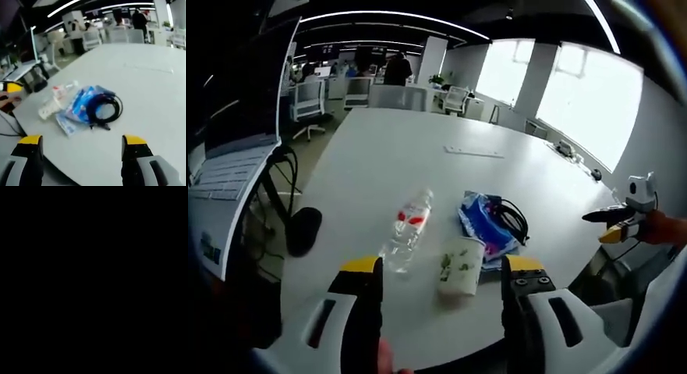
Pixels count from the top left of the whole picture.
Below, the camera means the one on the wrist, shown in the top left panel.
camera-nearest of the blue bag seen at [81, 103] and the spot at pixel [20, 118] - the blue bag seen at [81, 103]
distance camera to the spot at pixel [96, 155] - 20.6 centimetres
true distance the spot at pixel [35, 137] to the blue bag seen at [81, 103] - 23.1 centimetres
nearer to lens (the spot at pixel [66, 38] / the spot at pixel [84, 27]) - the spot at pixel [84, 27]
camera distance the spot at pixel [25, 124] minus the spot at pixel [35, 137] - 24.4 centimetres
3D distance between the spot at pixel [84, 27] and the spot at pixel [96, 155] - 352.1 centimetres
depth of the spot at pixel [54, 103] - 30.8 centimetres
the spot at pixel [20, 118] → the spot at pixel [54, 103] length - 24.0 centimetres
